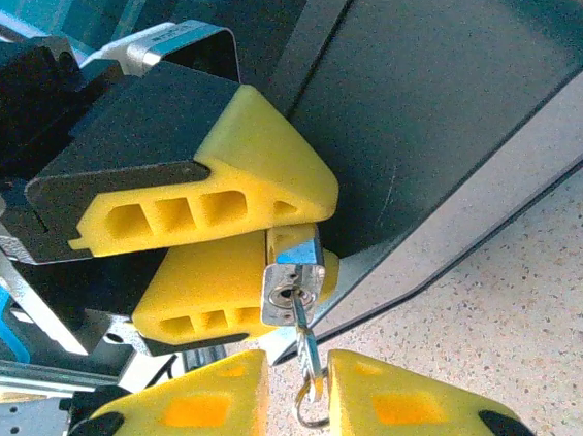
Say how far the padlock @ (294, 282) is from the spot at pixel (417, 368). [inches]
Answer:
~8 inches
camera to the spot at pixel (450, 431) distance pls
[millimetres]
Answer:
~58 millimetres
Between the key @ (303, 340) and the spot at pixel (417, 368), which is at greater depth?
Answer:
the spot at pixel (417, 368)
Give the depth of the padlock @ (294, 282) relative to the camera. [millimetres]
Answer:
~105 millimetres
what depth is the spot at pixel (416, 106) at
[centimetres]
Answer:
~10 centimetres
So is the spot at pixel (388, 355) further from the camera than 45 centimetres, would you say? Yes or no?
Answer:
no
